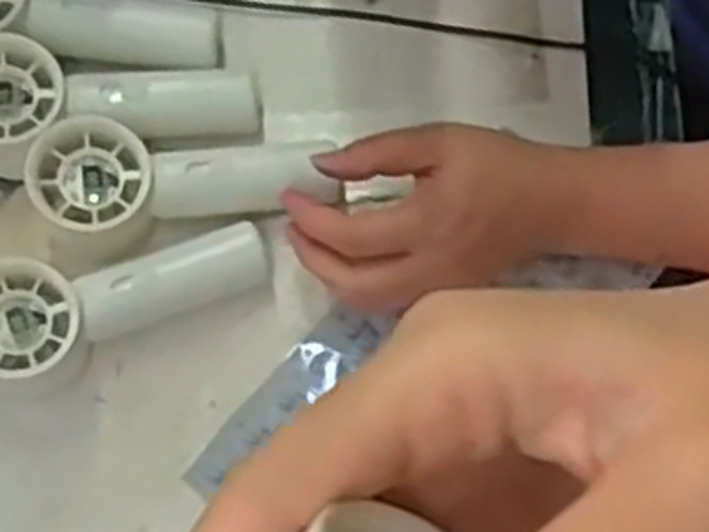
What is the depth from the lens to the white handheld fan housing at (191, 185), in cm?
57.3
